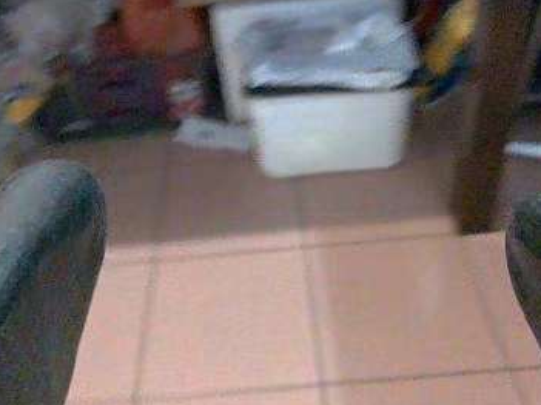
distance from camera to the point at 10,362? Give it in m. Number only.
0.067

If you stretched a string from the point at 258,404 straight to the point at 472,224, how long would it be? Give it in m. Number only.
0.480

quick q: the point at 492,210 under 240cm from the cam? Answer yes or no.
Yes.

